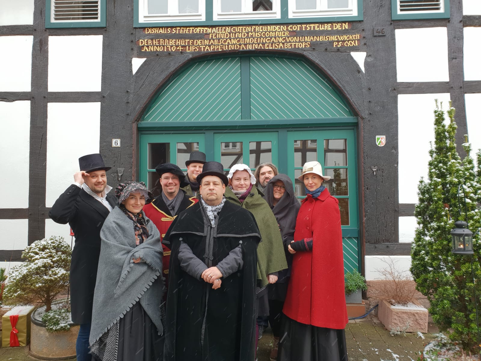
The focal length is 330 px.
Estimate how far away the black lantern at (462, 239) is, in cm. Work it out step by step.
Endpoints: (461, 220), (463, 254)
Actual size ≈ 27.6 cm
Size in the image = √((463 − 461)² + (254 − 220)²) = 34 px
Distance from the camera = focal length × actual size ÷ size in the image = 330 × 27.6 ÷ 34 = 267.9 cm
